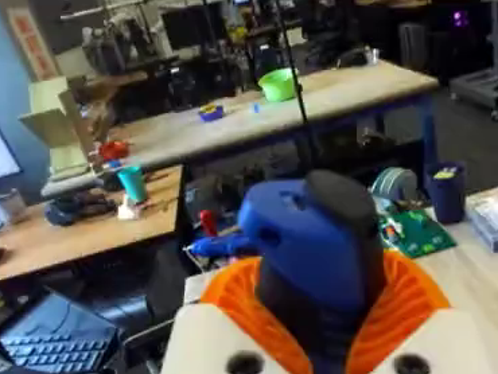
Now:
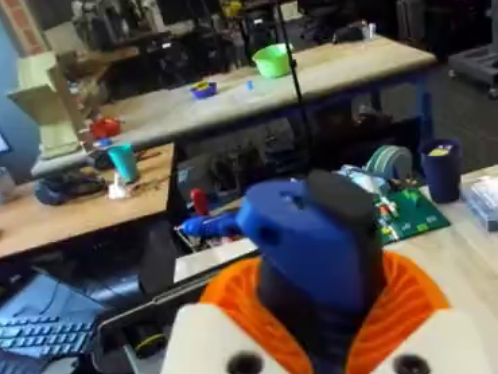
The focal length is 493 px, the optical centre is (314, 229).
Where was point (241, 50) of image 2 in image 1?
[247, 74]
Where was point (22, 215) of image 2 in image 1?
[32, 236]
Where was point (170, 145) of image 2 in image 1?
[178, 167]
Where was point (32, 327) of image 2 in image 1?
[45, 346]
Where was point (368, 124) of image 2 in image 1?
[372, 146]
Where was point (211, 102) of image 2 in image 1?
[218, 125]
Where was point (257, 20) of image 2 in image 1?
[263, 46]
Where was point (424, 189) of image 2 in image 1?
[429, 210]
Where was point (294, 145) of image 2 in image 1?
[298, 167]
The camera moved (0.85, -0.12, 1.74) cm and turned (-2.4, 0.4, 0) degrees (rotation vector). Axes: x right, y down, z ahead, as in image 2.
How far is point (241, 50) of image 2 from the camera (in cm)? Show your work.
Match in image 1: (247, 74)
Lens distortion: small
Without the rotation = (247, 74) rotated by (2.4, -0.4, 0) degrees = (243, 51)
Parallax in x = 243 - 241 = 2 px, too small to triangulate
Depth by eye ≈ 386.1 cm
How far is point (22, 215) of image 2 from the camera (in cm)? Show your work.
Match in image 1: (32, 236)
Lens distortion: small
Without the rotation = (32, 236) rotated by (2.4, -0.4, 0) degrees = (27, 215)
Parallax in x = 27 - 22 = 5 px, too small to triangulate
Depth by eye ≈ 165.9 cm
